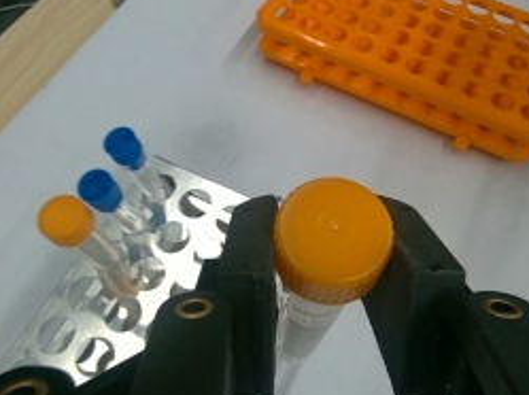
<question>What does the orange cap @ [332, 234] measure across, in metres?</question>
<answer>Approx. 0.02 metres.</answer>
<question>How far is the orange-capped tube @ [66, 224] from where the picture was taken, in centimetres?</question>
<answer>Approx. 19 centimetres.</answer>
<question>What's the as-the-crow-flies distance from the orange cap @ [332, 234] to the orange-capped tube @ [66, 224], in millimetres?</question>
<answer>Approx. 143 millimetres.</answer>
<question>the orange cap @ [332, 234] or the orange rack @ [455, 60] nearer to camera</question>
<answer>The orange cap.</answer>
